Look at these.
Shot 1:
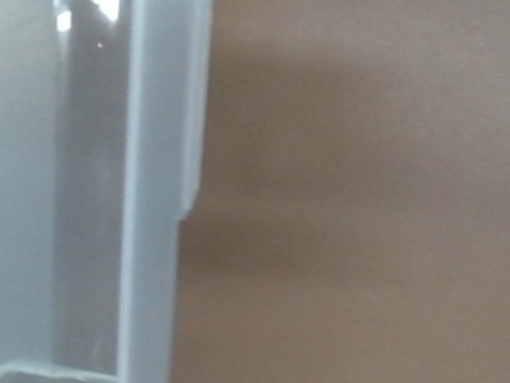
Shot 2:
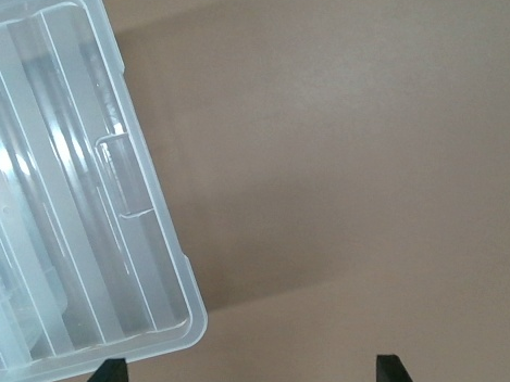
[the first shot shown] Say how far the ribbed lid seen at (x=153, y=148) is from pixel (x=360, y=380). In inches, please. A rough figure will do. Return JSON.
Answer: {"result_in": 8}
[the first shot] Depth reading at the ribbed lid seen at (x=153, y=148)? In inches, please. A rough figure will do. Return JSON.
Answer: {"result_in": 8}
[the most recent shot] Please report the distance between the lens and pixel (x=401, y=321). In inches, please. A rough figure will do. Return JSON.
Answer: {"result_in": 24}
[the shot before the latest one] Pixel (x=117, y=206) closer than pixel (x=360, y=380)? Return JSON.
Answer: {"result": true}
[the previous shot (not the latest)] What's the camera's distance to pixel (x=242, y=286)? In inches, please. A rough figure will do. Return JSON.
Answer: {"result_in": 14}
